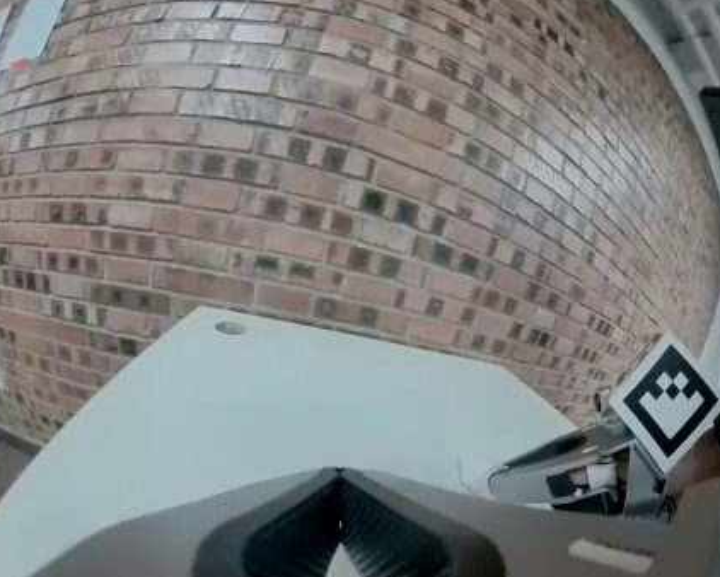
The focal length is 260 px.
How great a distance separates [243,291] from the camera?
0.51 meters

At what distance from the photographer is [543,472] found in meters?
0.14

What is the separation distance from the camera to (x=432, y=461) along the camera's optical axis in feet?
0.78

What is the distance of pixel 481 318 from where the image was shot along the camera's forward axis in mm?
649

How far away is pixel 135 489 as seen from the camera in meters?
0.10

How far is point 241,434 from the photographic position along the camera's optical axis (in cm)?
19.9

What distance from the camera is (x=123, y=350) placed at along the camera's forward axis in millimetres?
460

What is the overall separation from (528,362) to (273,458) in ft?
2.69

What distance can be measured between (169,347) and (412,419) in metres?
0.35

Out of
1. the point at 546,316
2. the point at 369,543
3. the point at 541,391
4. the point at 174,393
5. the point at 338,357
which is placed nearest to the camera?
the point at 369,543

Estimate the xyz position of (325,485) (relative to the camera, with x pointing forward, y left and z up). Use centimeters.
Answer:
(7.5, 1.2, -7.1)

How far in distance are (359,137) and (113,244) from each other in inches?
22.09

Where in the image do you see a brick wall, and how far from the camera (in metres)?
[304, 163], 0.490 metres

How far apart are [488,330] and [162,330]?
81.4 cm

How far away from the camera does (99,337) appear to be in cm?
43.9

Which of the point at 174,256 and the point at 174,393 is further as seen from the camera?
the point at 174,256

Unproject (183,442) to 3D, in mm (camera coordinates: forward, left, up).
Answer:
(164, 152, -128)

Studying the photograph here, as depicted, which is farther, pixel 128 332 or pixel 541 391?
pixel 541 391
